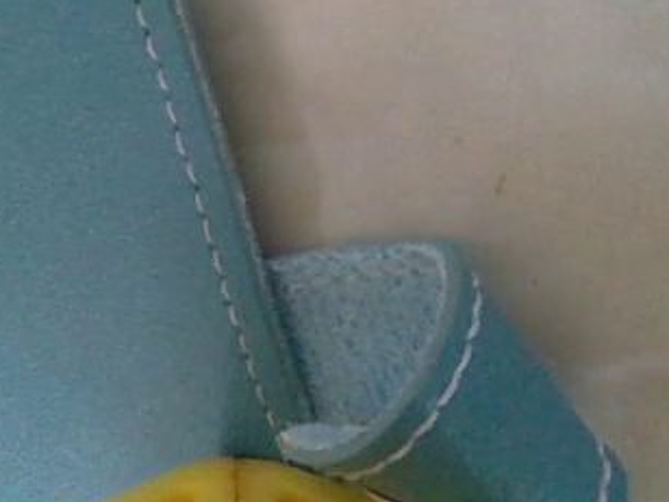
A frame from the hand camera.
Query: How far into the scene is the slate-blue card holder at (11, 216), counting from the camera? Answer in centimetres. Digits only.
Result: 8.9
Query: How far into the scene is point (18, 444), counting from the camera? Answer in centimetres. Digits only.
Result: 10.1
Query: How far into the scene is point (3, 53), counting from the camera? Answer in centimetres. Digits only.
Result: 8.2
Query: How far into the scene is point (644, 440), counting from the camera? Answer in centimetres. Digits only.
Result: 7.8
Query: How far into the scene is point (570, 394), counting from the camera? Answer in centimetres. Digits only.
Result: 7.9
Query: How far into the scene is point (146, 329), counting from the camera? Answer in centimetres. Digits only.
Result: 8.7
